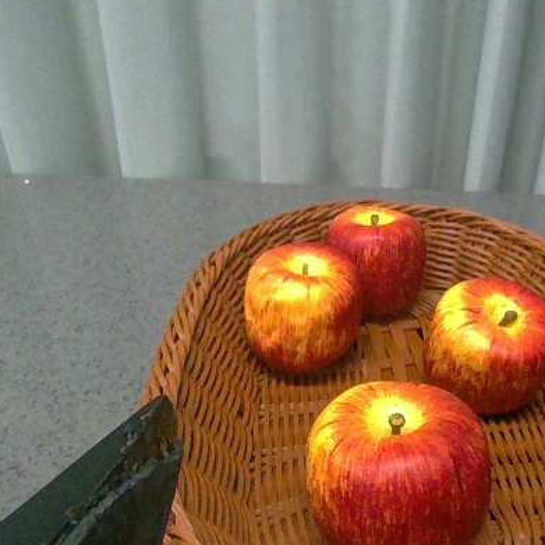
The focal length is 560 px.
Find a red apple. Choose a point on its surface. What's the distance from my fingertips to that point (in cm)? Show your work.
Where the fingertips would meet: pixel (398, 404), depth ≈ 10.2 cm
Red apple: pixel (301, 289), depth ≈ 29.4 cm
Ahead = object depth - fingertip depth = 29.4 - 10.2 = 19.2 cm
Right of the fingertips ≈ -3.4 cm
Down from the fingertips ≈ -2.0 cm
Distance = √(ahead² + right² + down²) = √(19.2² + (-3.4)² + (-2.0)²) = 19.6 cm
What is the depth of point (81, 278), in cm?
44.9
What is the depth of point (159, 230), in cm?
53.2
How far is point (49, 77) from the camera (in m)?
0.628
